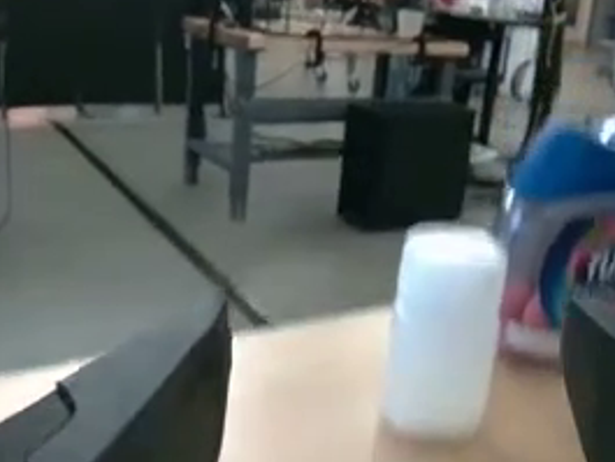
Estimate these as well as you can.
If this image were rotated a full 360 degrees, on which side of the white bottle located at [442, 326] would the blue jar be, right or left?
Right.
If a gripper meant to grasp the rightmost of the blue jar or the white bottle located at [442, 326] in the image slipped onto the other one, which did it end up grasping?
The white bottle.
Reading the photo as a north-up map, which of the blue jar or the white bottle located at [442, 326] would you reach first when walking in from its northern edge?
The blue jar.
